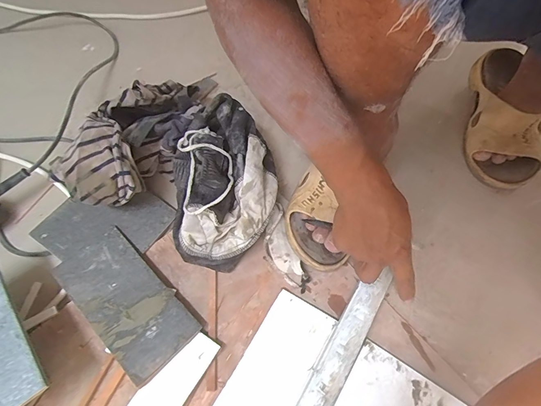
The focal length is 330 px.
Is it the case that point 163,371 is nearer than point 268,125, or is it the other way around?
point 163,371

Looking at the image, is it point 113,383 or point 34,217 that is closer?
point 113,383

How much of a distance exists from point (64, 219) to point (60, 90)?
18.81 inches

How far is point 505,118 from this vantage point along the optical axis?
49.6 centimetres

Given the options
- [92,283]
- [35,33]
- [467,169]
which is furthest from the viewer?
[35,33]

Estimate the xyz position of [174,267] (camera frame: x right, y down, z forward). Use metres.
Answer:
(-0.136, 0.092, 0.461)

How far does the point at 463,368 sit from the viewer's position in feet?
1.353

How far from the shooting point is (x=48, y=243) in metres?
0.458

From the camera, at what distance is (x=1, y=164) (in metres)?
0.531

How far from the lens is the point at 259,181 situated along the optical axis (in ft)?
1.462

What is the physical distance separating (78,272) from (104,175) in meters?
0.138

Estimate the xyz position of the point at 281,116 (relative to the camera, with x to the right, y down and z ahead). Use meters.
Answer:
(0.011, -0.086, 0.325)

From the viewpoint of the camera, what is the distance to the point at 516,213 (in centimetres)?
50.8

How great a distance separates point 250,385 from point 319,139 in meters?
0.296

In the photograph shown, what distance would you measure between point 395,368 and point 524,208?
1.092 feet

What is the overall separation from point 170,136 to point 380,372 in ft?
1.369

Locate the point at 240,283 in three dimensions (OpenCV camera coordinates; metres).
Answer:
(-0.042, 0.111, 0.450)

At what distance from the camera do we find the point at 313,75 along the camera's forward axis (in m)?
0.304

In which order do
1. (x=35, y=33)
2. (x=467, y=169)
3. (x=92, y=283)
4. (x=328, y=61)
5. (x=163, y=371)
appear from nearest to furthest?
(x=328, y=61), (x=163, y=371), (x=92, y=283), (x=467, y=169), (x=35, y=33)

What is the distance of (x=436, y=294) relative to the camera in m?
0.450

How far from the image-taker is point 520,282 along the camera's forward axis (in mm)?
463

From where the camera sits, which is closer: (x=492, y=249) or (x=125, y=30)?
(x=492, y=249)

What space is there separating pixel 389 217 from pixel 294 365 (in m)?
0.212
